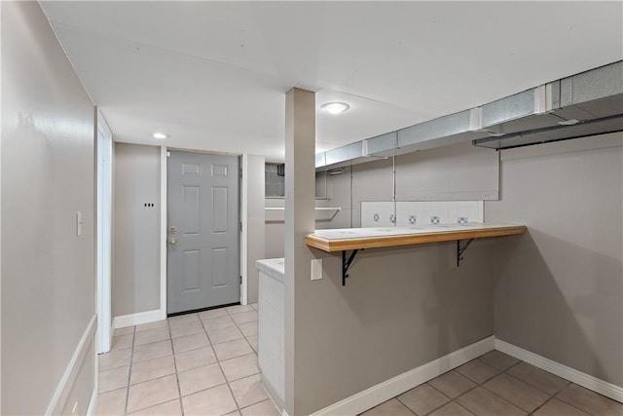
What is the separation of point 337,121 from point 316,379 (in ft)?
6.32

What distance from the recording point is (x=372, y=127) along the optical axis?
2.68 m

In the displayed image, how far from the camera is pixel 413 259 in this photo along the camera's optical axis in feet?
7.44

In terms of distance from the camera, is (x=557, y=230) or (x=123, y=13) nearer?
(x=123, y=13)

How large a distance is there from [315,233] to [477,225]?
5.08 ft

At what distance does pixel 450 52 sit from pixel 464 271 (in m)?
1.92

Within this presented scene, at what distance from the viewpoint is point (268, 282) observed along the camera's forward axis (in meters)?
2.16

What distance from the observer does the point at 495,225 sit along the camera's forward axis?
2574 mm

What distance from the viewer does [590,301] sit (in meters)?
2.23

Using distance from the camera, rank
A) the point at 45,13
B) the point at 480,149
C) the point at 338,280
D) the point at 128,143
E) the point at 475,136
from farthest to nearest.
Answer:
the point at 128,143
the point at 480,149
the point at 475,136
the point at 338,280
the point at 45,13

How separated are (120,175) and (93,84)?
1.91 metres

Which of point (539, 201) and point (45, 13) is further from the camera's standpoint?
point (539, 201)

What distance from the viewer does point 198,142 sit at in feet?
11.0

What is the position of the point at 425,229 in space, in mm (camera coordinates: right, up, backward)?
(841, -158, -2162)

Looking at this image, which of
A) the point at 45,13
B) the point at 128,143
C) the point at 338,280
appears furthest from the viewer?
the point at 128,143

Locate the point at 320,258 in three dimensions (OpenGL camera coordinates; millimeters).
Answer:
(57, -315, -1827)

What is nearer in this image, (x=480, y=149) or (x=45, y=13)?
(x=45, y=13)

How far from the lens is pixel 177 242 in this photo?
3.73 metres

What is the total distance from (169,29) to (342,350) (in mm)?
1974

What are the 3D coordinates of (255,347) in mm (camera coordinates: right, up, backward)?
(-552, -1373, -2898)

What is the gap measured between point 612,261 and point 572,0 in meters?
2.00

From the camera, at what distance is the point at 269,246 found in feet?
14.5

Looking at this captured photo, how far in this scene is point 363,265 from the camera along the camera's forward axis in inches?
79.4
